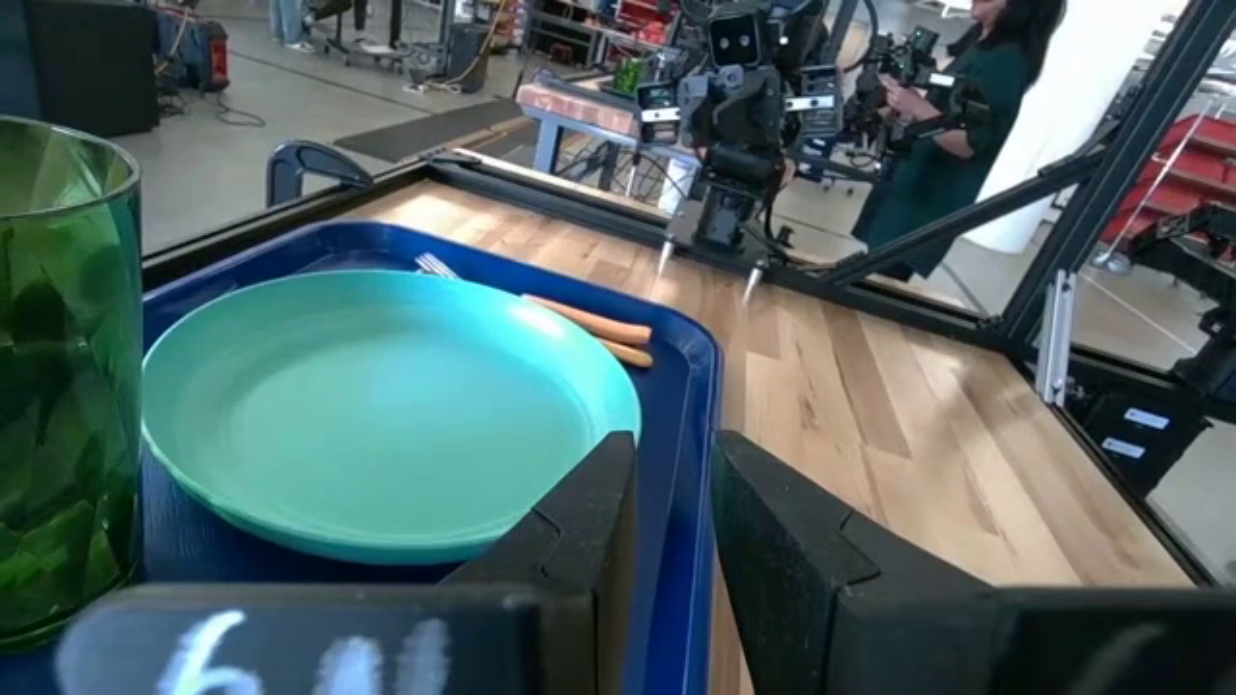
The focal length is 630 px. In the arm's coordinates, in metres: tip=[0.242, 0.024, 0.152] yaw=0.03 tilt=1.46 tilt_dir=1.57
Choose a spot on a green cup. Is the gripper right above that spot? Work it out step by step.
Green cup: pixel (97, 331)
Going straight down, the gripper lands: below the image
Error right in the image ≈ -0.159 m
Error up in the image ≈ 0.077 m
Image right, in the arm's axes = (cos(yaw), sin(yaw)) = (cos(0.03), sin(0.03)) = (1.000, 0.030)
Image up, in the arm's axes = (-sin(yaw), cos(yaw)) = (-0.030, 1.000)
Move = error right · image right + error up · image up = -0.159 · (1.000, 0.030) + 0.077 · (-0.030, 1.000) = (-0.161, 0.072) m
Goal = tip + move = (0.242, 0.024) + (-0.161, 0.072) = (0.081, 0.096) m
Length of the move = √((-0.161)² + 0.072²) = 0.176 m
Lined up (within 0.02 m)? 0.176 ≥ 0.02, so no
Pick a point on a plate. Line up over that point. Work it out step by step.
Plate: pixel (379, 402)
Going straight down, the gripper lands: below the image
Error right in the image ≈ -0.119 m
Error up in the image ≈ 0.220 m
Image right, in the arm's axes = (cos(yaw), sin(yaw)) = (cos(0.03), sin(0.03)) = (1.000, 0.030)
Image up, in the arm's axes = (-sin(yaw), cos(yaw)) = (-0.030, 1.000)
Move = error right · image right + error up · image up = -0.119 · (1.000, 0.030) + 0.220 · (-0.030, 1.000) = (-0.126, 0.216) m
Goal = tip + move = (0.242, 0.024) + (-0.126, 0.216) = (0.116, 0.240) m
Length of the move = √((-0.126)² + 0.216²) = 0.250 m
Lined up before the move (within 0.02 m)? 0.250 ≥ 0.02, so no
